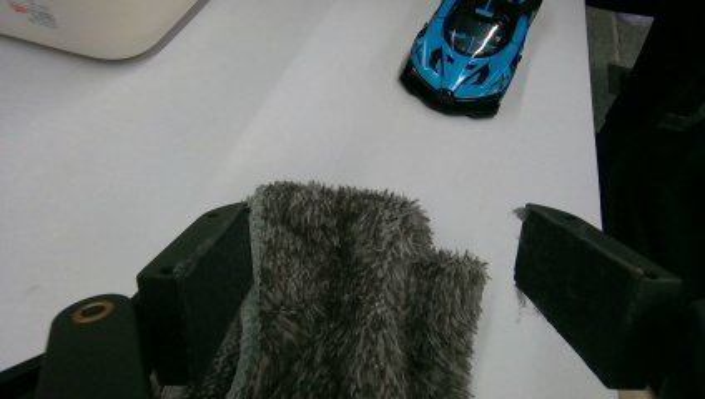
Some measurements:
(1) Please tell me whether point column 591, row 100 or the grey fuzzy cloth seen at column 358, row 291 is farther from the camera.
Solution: Point column 591, row 100.
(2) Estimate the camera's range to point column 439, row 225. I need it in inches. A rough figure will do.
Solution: 7 inches.
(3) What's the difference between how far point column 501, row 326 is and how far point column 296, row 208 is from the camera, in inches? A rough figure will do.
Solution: 1 inch.
